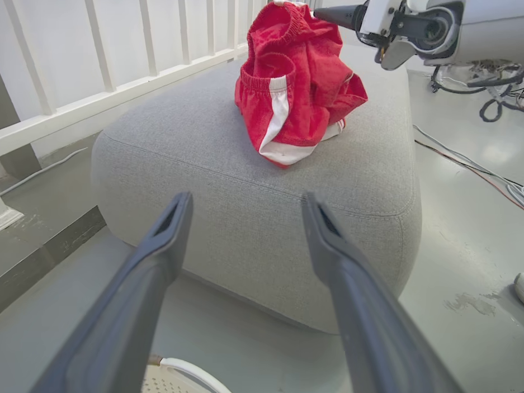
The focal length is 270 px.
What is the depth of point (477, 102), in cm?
175.2
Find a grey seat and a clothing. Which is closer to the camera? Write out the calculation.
Grey seat: at (174, 148), depth: about 40.4 cm
Clothing: at (298, 89), depth: about 33.4 cm
Depths: 33.4 < 40.4
Closer to the camera: clothing
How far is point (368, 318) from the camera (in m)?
0.062
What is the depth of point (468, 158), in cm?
111.3
